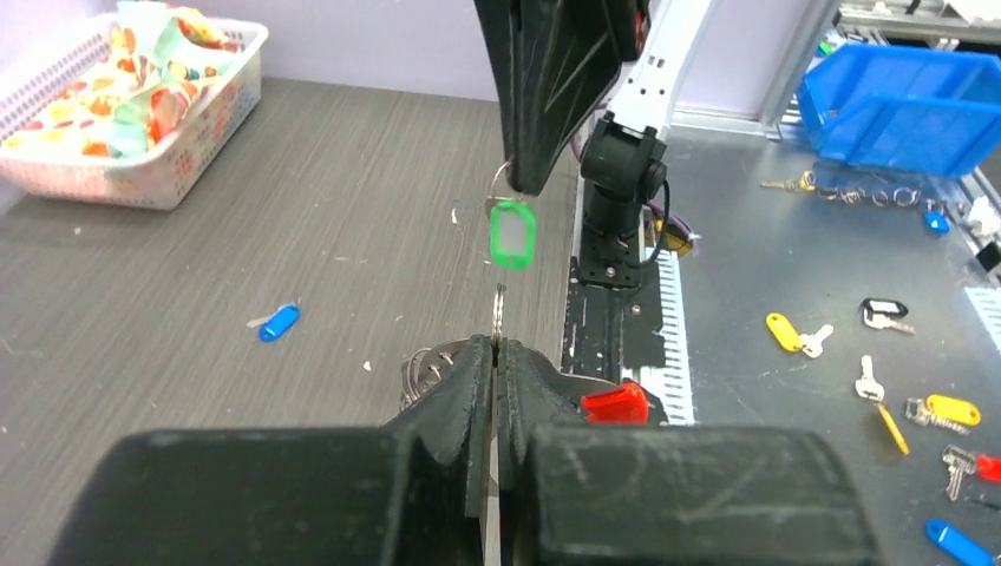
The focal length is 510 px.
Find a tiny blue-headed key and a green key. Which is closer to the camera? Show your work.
Tiny blue-headed key: pixel (282, 318), depth ≈ 53.4 cm
Green key: pixel (512, 217), depth ≈ 23.1 cm
Comparison: 23.1 < 53.4
Closer to the camera: green key
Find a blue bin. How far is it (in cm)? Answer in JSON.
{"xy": [898, 103], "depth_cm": 66.3}
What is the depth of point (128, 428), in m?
0.46
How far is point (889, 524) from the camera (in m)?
0.42
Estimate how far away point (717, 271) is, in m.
0.60
